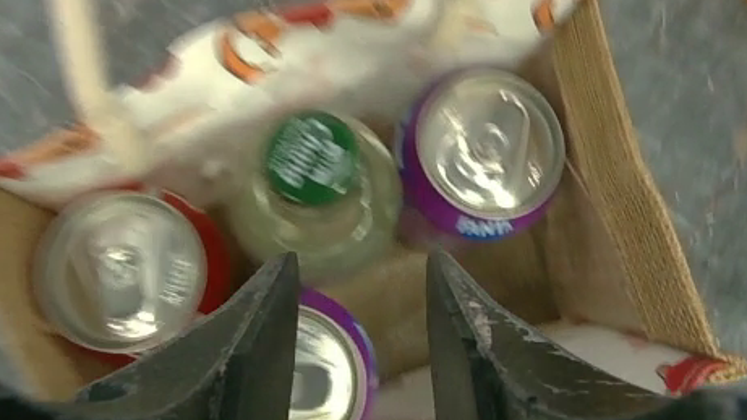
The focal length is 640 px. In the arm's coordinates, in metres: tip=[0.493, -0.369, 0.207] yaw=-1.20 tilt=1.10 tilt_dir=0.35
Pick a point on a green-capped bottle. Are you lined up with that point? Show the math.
Green-capped bottle: pixel (321, 197)
Where the gripper would land if it went straight down: (346, 296)
Error right in the picture ≈ -0.010 m
Error up in the picture ≈ 0.019 m
Picture right, in the arm's axes = (cos(yaw), sin(yaw)) = (cos(-1.20), sin(-1.20)) = (0.362, -0.932)
Picture up, in the arm's axes = (-sin(yaw), cos(yaw)) = (0.932, 0.362)
Move = error right × picture right + error up × picture up = -0.010 × (0.362, -0.932) + 0.019 × (0.932, 0.362) = (0.014, 0.016) m
Target = tip + move = (0.493, -0.369) + (0.014, 0.016) = (0.507, -0.353) m
Distance to move = √(0.014² + 0.016²) = 0.021 m
Lined up (within 0.02 m)? 0.021 ≥ 0.02, so no
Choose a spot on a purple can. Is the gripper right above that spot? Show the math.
Purple can: pixel (480, 141)
Where the gripper would land if it went straight down: (346, 296)
Error right in the picture ≈ 0.046 m
Error up in the picture ≈ 0.051 m
Picture right, in the arm's axes = (cos(yaw), sin(yaw)) = (cos(-1.20), sin(-1.20)) = (0.362, -0.932)
Picture up, in the arm's axes = (-sin(yaw), cos(yaw)) = (0.932, 0.362)
Move = error right × picture right + error up × picture up = 0.046 × (0.362, -0.932) + 0.051 × (0.932, 0.362) = (0.064, -0.024) m
Target = tip + move = (0.493, -0.369) + (0.064, -0.024) = (0.557, -0.393) m
Distance to move = √(0.064² + (-0.024)²) = 0.068 m
Lined up (within 0.02 m)? 0.068 ≥ 0.02, so no
